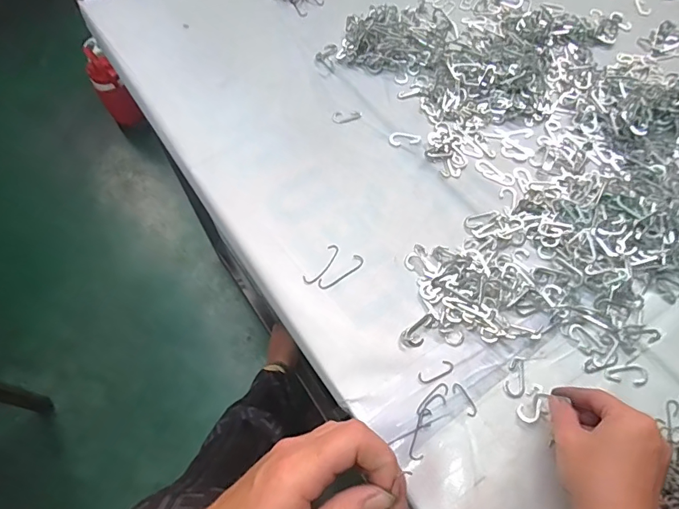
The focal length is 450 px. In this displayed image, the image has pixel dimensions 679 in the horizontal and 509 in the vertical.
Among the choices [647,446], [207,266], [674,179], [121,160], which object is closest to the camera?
[647,446]

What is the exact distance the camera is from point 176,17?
0.675 m

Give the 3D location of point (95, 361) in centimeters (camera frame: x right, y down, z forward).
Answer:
(-66.2, 29.2, 121.7)

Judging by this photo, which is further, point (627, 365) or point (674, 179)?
point (674, 179)

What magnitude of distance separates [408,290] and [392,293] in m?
0.016

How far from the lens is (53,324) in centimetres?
134.2

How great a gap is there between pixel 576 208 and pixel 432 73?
264mm

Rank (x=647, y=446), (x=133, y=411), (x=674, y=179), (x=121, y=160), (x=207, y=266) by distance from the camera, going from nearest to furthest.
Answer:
(x=647, y=446)
(x=674, y=179)
(x=133, y=411)
(x=207, y=266)
(x=121, y=160)

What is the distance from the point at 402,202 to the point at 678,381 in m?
0.311

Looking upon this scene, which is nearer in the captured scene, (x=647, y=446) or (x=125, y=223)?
(x=647, y=446)

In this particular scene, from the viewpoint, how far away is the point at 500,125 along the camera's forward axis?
55.6cm

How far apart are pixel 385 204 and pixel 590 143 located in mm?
268

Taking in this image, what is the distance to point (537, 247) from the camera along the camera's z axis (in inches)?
18.29

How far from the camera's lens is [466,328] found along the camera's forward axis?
0.423 meters

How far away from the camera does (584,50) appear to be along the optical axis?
62.0 centimetres

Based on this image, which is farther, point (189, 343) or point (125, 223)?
point (125, 223)

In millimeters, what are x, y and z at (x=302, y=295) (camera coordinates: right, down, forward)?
(-37, 41, 445)

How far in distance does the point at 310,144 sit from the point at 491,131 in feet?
0.736

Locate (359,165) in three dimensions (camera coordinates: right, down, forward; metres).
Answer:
(0.024, -0.105, 0.529)

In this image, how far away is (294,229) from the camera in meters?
0.482

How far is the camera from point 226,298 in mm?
1322

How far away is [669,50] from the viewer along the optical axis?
0.625 metres

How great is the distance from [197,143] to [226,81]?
120 millimetres
